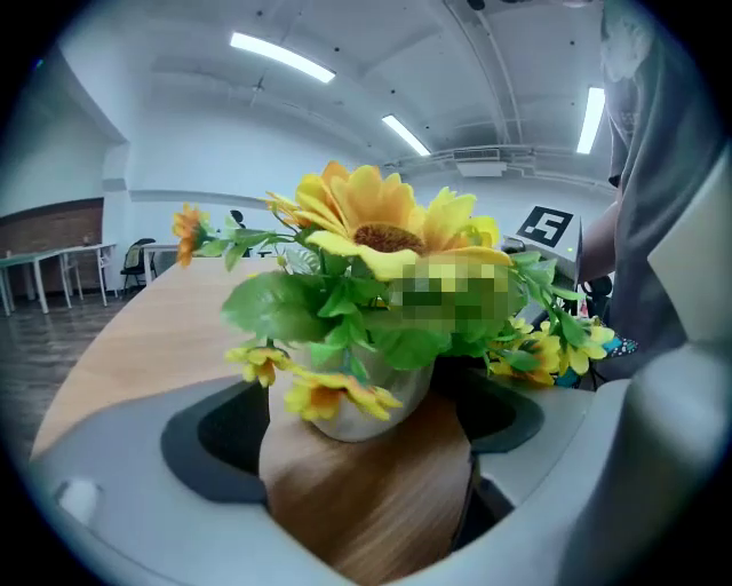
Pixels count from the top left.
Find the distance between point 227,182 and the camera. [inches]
78.4 in
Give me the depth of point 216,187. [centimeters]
190.9 cm
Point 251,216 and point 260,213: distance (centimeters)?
16.8 cm
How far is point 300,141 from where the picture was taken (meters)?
2.467 m
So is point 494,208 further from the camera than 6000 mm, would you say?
no
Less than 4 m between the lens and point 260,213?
yes
